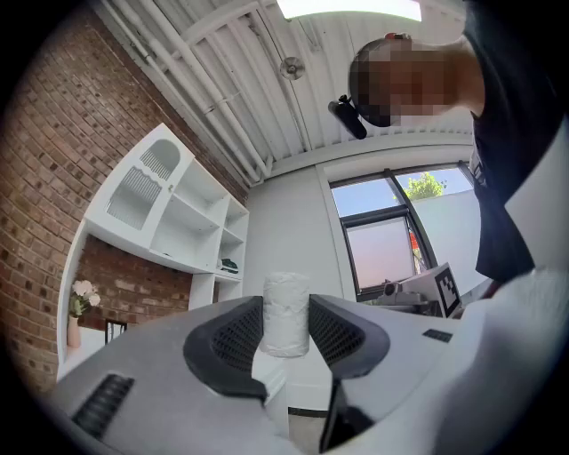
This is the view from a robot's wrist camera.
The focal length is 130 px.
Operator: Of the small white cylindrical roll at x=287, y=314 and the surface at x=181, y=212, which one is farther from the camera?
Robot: The surface at x=181, y=212
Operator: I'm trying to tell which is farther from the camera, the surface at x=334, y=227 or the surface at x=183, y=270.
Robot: The surface at x=334, y=227
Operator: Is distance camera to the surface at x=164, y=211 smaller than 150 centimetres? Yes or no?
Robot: Yes
